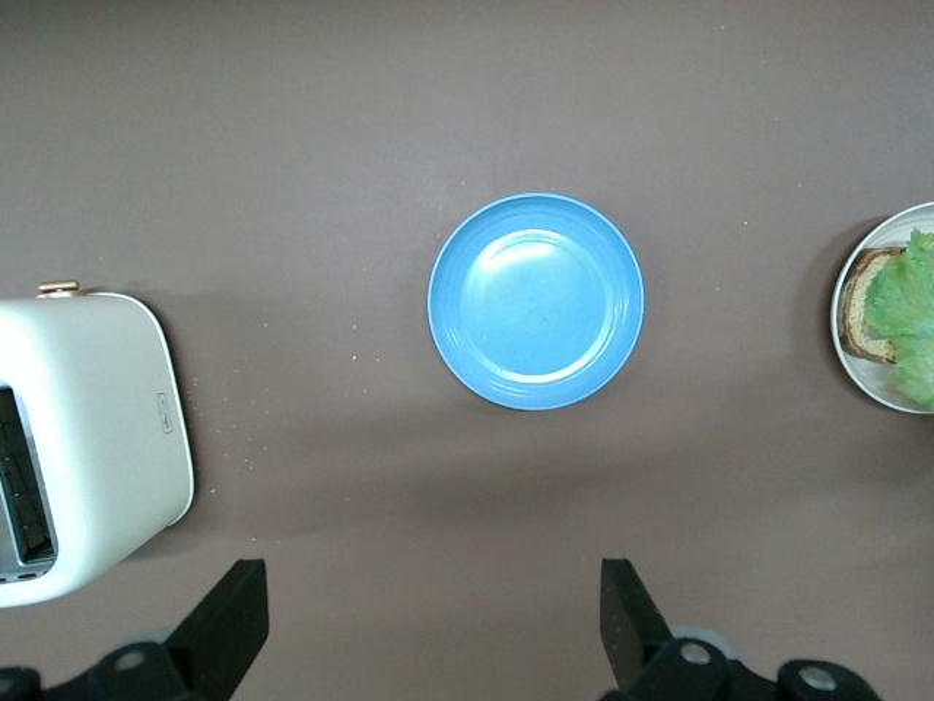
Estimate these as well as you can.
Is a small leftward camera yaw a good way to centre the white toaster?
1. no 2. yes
2.
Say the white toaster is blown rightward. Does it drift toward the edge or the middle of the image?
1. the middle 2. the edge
1.
